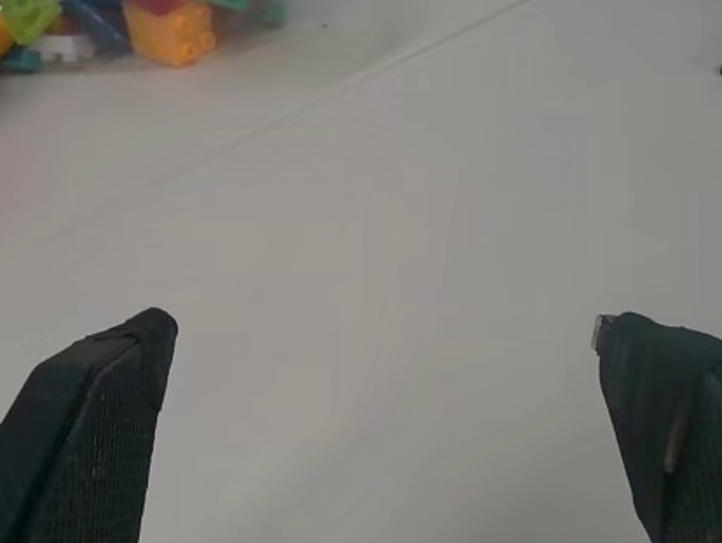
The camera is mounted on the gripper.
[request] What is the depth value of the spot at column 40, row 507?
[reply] 5.9 centimeters
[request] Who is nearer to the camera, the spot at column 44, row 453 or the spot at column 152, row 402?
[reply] The spot at column 44, row 453
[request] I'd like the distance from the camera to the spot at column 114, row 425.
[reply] 7.6 centimeters
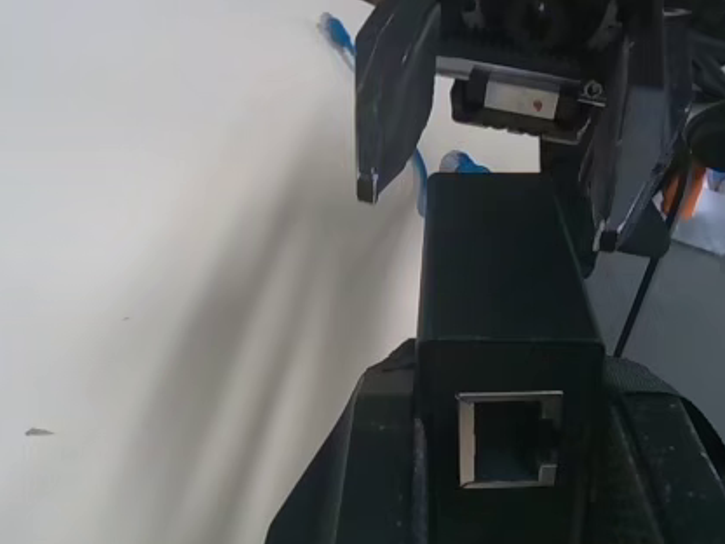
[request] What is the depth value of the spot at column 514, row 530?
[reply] 8.2 centimeters
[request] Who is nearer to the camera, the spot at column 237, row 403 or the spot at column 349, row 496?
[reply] The spot at column 349, row 496
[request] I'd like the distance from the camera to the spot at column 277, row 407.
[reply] 23.1 centimeters
